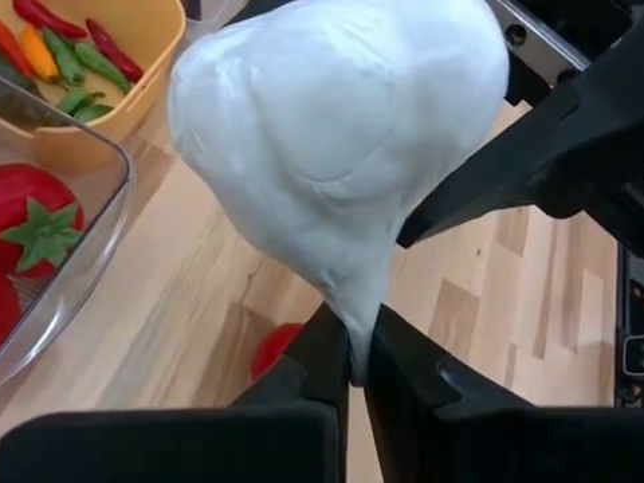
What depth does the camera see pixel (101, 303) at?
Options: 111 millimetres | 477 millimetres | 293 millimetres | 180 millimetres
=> 293 millimetres
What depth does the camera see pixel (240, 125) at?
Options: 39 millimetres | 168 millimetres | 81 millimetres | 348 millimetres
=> 81 millimetres
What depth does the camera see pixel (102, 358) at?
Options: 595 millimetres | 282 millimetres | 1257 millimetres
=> 282 millimetres
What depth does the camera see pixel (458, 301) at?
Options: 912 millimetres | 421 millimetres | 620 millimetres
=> 421 millimetres
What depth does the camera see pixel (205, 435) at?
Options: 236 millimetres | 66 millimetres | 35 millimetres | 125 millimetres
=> 35 millimetres
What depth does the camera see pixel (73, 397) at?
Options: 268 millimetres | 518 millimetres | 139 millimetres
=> 268 millimetres
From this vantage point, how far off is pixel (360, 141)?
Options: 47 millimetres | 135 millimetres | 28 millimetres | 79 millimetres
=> 79 millimetres
